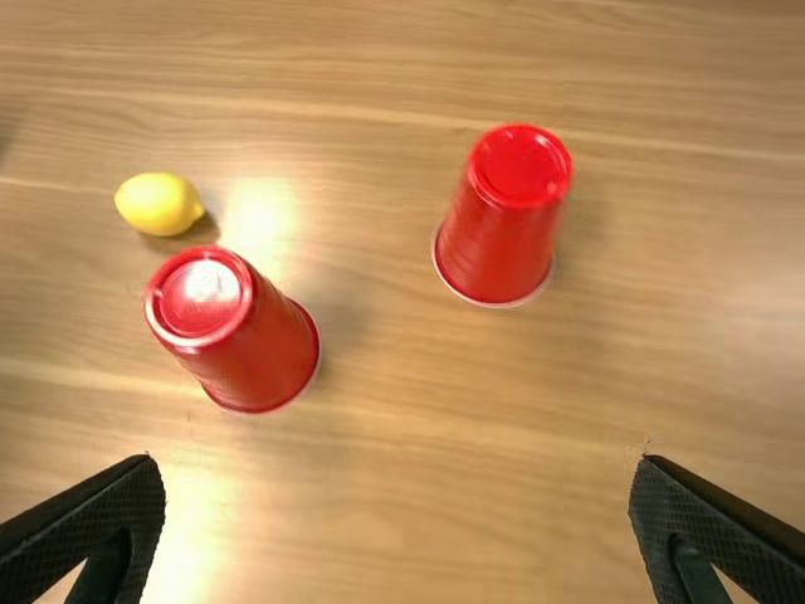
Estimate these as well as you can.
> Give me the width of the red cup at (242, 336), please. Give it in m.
Roughly 0.067 metres
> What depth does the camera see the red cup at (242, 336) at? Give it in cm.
Roughly 26.7 centimetres
